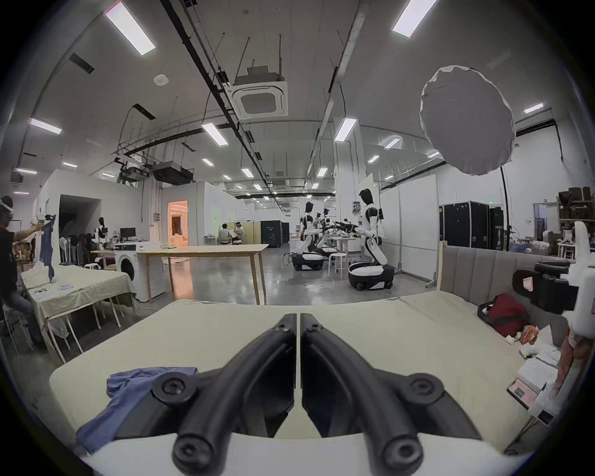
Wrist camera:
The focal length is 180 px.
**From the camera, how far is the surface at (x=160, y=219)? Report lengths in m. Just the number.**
6.19

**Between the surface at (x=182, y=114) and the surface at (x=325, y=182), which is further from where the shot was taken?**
surface at (x=325, y=182)

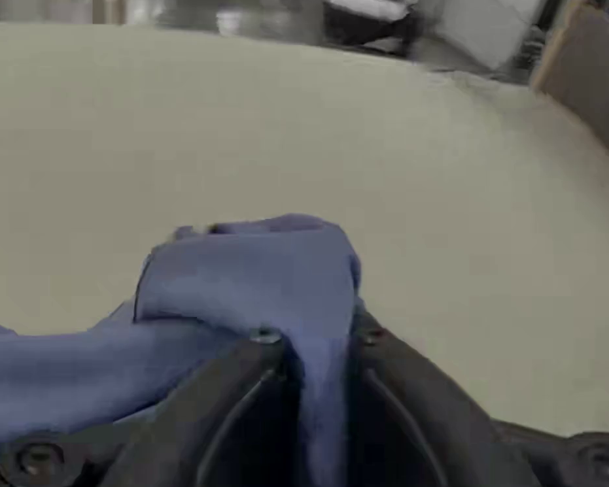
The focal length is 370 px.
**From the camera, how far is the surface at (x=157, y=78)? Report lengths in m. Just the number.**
0.55

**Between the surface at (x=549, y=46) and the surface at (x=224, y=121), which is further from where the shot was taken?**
surface at (x=549, y=46)

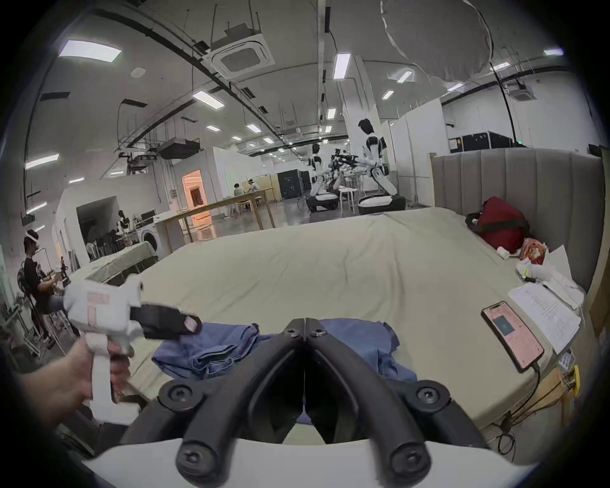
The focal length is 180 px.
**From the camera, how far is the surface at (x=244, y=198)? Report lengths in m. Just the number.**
1.94

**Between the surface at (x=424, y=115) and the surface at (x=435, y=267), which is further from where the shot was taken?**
surface at (x=424, y=115)

